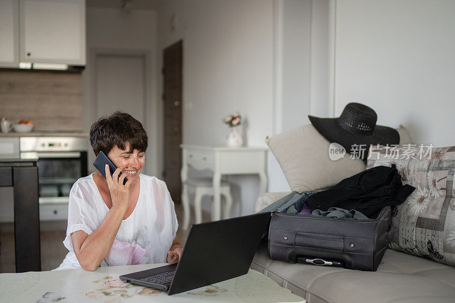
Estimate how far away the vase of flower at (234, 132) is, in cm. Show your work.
Edges: (232, 114), (237, 147)
Physical size ≈ 31.1 cm
Size in pixels = √((237 − 232)² + (147 − 114)²) = 33 px
Focal length ≈ 460 px
Distance from the camera = focal length × physical size ÷ size in pixels = 460 × 31.1 ÷ 33 = 433.5 cm
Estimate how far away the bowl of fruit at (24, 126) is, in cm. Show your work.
Edges: (12, 126), (33, 126)
Physical size ≈ 21.7 cm
Size in pixels = 33 − 12 = 21 px
Distance from the camera = focal length × physical size ÷ size in pixels = 460 × 21.7 ÷ 21 = 475.3 cm
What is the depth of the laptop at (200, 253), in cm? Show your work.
Edges: (119, 277), (265, 235)
Physical size ≈ 35.3 cm
Size in pixels = √((265 − 119)² + (277 − 235)²) = 152 px
Distance from the camera = focal length × physical size ÷ size in pixels = 460 × 35.3 ÷ 152 = 106.8 cm
